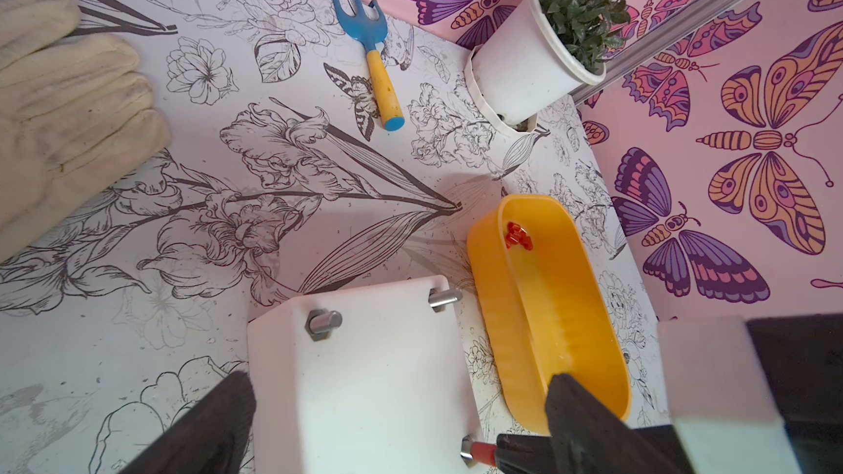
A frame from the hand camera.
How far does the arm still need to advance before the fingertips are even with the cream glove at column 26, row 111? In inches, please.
~5.9in.
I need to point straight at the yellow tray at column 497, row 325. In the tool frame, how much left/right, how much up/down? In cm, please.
10.3cm to the right / 17.8cm down.
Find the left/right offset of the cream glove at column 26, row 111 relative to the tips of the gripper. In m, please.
0.239m to the left.
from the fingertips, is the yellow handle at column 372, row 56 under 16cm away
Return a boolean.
False
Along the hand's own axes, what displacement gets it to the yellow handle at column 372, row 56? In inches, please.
1.4in to the left / 2.4in up / 15.0in forward.
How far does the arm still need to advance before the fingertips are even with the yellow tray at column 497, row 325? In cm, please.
~19.8cm.
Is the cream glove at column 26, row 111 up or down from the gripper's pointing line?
Up.
